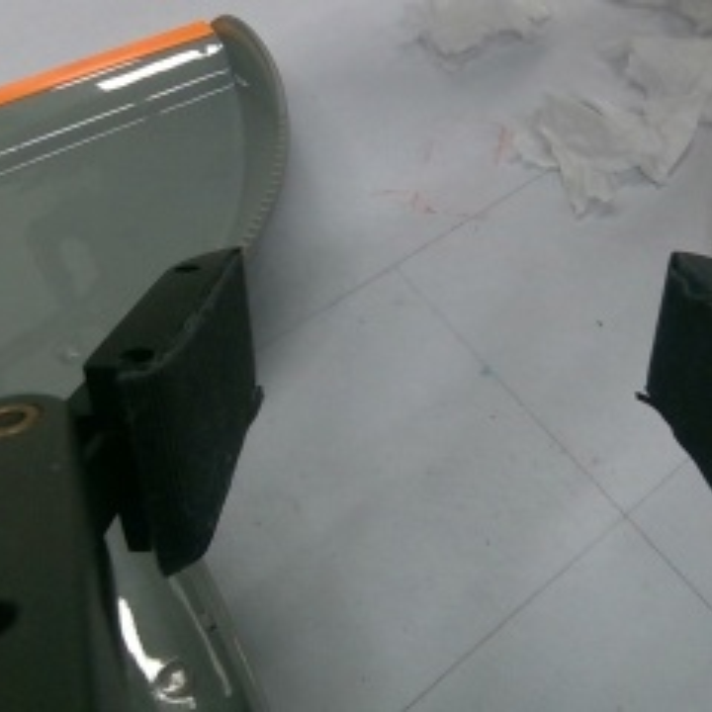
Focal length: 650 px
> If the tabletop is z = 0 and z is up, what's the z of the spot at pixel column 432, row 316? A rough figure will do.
0 inches
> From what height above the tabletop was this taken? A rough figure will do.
6 inches
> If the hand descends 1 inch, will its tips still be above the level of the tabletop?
yep
